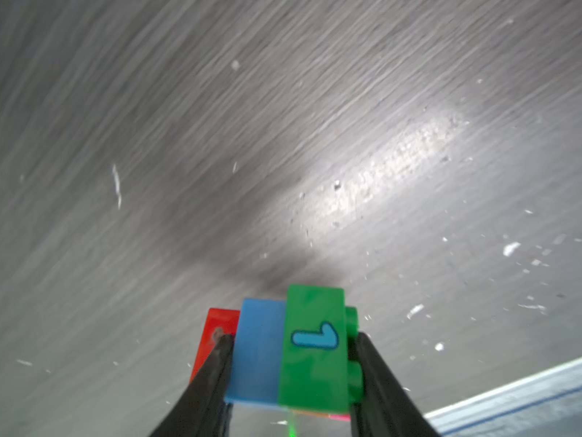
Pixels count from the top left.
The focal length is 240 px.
What is the depth value of the red brick at (x=219, y=322)? Roughly is fine. Say it as you would aloud. one hundred four millimetres
How far away from the viewer does the dark green brick at (x=314, y=349) sit? Roughly is fine. Say it as you would aloud. seventy-four millimetres
From the camera's viewpoint, is point (x=152, y=326) closer in than point (x=359, y=388)? no
